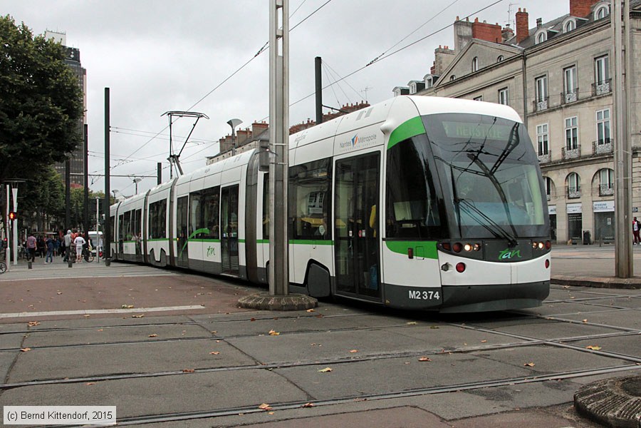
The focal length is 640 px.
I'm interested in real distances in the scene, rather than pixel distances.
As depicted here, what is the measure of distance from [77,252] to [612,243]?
3525 cm

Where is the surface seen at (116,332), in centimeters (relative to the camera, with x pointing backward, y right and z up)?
(-884, -281, -163)

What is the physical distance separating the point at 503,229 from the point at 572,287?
6.59 metres

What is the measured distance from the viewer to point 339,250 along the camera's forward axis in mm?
10883

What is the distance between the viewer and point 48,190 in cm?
7125

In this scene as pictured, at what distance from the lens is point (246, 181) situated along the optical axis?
50.5ft

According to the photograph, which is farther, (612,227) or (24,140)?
(612,227)

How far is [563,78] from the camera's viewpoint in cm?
4672

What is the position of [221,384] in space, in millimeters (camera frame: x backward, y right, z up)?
(-5785, -889, -1530)

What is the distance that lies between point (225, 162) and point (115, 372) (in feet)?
38.0

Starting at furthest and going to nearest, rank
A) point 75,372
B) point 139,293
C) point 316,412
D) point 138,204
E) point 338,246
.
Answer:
point 138,204, point 139,293, point 338,246, point 75,372, point 316,412

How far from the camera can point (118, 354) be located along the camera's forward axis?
7180 mm

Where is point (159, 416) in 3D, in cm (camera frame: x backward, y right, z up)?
(-479, -120, -150)

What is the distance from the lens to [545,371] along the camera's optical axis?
19.9ft

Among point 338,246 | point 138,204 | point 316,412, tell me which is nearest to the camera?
point 316,412

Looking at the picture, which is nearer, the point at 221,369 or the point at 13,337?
the point at 221,369

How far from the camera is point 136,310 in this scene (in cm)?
1128

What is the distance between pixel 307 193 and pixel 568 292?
241 inches

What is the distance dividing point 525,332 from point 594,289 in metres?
6.60

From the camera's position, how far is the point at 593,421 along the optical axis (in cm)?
443

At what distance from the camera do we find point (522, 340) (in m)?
7.72

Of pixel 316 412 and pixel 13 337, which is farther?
pixel 13 337

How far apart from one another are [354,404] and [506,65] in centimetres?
5009
